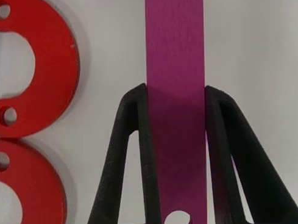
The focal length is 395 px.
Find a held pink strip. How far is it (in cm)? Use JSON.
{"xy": [174, 22], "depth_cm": 12.3}
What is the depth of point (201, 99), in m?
0.125
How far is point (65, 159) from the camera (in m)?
0.197
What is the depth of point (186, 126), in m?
0.125
